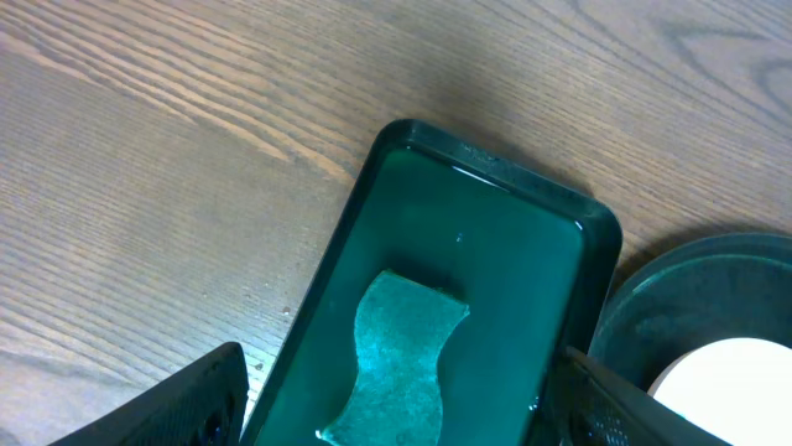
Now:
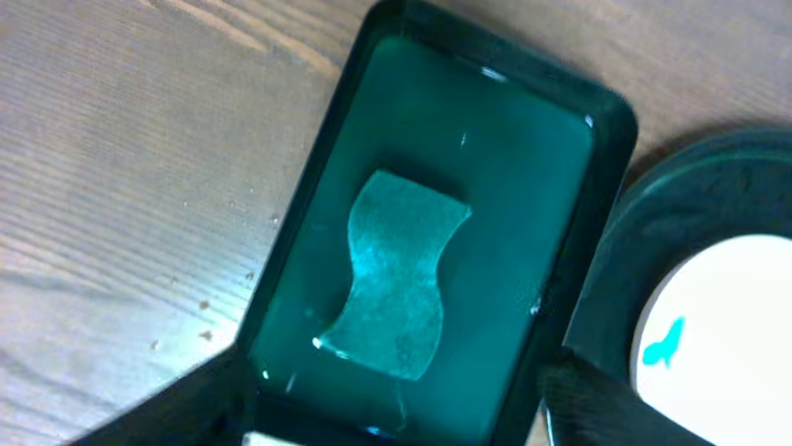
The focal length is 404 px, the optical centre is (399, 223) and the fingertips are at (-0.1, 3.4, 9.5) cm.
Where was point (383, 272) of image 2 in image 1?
[386, 368]
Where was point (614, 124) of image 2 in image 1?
[601, 230]
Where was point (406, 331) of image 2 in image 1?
[407, 428]
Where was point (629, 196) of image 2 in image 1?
[620, 294]
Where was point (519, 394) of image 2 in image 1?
out of view
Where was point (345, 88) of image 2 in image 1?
[358, 194]
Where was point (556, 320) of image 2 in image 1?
[554, 419]
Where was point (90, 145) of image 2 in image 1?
[125, 241]
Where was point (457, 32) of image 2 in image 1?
[456, 148]
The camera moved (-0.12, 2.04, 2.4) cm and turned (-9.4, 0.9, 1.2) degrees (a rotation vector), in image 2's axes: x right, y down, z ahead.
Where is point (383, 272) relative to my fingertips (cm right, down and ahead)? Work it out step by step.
Same point in image 1: (386, 368)
Lens distortion: small
Without the rotation = (386, 368) rotated by (9.4, -0.9, -1.2) degrees = (383, 297)
Parallax in y = 297 - 272 = 25 px
Pixels from centre = 297 - 223 = 74 px
Depth = (focal length * move down - pixels from centre * move ahead) / parallax = (404 * 2.04 - 74 * 2.4) / 25 = (824.16 - 177.6) / 25 = 646.56 / 25 = 25.9 cm
Right of the camera = (x - centre x) * depth / focal length = (383 - 399) * 25.9 / 404 = -1.0 cm
Down from the camera = (y - centre y) * depth / focal length = (272 - 223) * 25.9 / 404 = 3.1 cm
From the fingertips = (right, down, depth) - fingertips = (-1.0, 3.1, 25.9) - (-0.1, 3.4, 9.5) = (-0.9, -0.3, 16.4) cm
Between the fingers? no
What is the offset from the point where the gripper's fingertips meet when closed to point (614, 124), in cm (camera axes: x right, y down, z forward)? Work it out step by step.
Same point in image 1: (601, 230)
Lens distortion: small
Without the rotation = (601, 230) rotated by (9.4, -0.9, -1.2) degrees = (595, 159)
Parallax in y = 159 - 124 = 35 px
Pixels from centre = 159 - 223 = -64 px
Depth = (focal length * move down - pixels from centre * move ahead) / parallax = (404 * 2.04 - (-64) * 2.4) / 35 = (824.16 - (-153.6)) / 35 = 977.76 / 35 = 27.9 cm
Right of the camera ~ 15.0 cm
Down from the camera ~ -6.9 cm
From the fingertips = (right, down, depth) - fingertips = (15.0, -6.9, 27.9) - (-0.1, 3.4, 9.5) = (15.1, -10.3, 18.4) cm
Between the fingers? no
